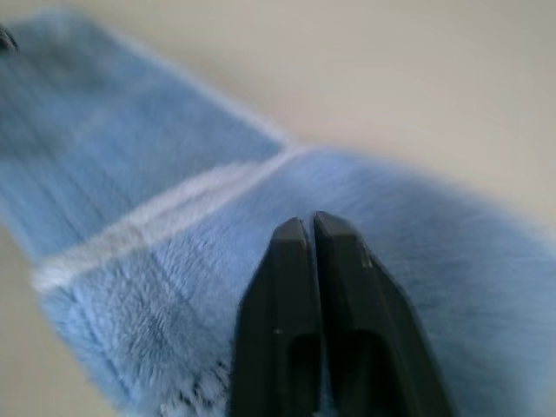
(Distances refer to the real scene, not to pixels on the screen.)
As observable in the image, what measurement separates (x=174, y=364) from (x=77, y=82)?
0.17m

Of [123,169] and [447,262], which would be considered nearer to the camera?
[447,262]

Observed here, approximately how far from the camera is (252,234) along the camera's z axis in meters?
0.11

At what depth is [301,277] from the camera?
67 millimetres

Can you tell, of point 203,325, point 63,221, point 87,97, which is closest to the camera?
point 203,325

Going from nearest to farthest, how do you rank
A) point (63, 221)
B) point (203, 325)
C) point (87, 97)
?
1. point (203, 325)
2. point (63, 221)
3. point (87, 97)

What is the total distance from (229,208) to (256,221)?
0.01 meters

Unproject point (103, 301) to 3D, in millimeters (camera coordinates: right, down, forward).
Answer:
(-44, 24, 89)

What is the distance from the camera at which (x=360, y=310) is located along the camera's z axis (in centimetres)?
6.1

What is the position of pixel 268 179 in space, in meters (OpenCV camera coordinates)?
(-0.002, -0.010, 0.123)

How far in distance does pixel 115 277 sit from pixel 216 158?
61mm

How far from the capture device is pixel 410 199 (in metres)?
0.11

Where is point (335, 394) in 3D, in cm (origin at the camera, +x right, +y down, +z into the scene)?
(1.2, 3.7, 6.7)

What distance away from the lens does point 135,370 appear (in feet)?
0.26

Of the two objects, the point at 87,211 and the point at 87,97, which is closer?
the point at 87,211

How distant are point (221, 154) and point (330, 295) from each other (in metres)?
0.09

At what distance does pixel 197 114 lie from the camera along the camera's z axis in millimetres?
161

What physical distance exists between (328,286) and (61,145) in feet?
0.47

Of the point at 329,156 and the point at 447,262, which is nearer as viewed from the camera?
the point at 447,262

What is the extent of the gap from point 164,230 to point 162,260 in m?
0.01

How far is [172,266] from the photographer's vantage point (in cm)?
9.8

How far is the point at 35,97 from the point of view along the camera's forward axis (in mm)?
179

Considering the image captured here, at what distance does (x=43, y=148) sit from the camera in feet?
0.51
